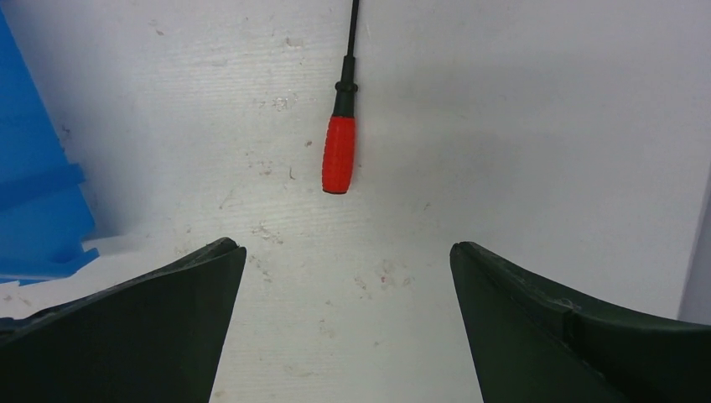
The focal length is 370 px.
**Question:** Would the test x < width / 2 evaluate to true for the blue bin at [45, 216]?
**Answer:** yes

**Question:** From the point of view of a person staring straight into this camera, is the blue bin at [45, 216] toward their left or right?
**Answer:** right

